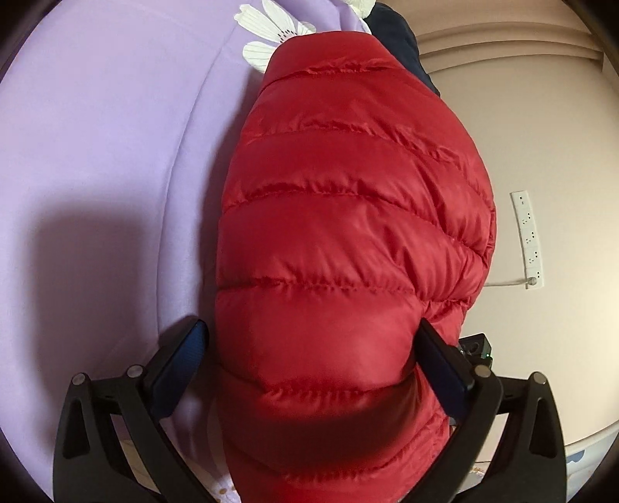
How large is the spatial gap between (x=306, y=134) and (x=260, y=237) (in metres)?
0.046

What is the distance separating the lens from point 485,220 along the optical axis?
0.101 meters

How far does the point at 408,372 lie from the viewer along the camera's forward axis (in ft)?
0.299

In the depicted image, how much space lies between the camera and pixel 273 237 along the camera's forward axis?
0.274 feet

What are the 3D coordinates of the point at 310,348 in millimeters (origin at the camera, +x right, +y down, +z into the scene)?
(0, 31, 75)

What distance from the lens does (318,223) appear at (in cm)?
8.1

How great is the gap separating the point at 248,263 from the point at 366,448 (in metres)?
0.088

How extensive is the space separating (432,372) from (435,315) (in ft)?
0.115

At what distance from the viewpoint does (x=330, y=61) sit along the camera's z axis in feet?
0.321

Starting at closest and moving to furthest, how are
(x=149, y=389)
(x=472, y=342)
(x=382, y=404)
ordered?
(x=149, y=389)
(x=382, y=404)
(x=472, y=342)

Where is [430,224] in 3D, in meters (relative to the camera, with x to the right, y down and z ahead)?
(0.049, -0.012, 0.088)

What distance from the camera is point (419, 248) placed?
8.4 cm

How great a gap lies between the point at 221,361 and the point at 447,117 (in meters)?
0.163

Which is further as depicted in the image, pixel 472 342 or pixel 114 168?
pixel 472 342

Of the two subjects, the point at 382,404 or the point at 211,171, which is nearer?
the point at 382,404

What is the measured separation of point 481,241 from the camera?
102mm

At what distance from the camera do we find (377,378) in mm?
78
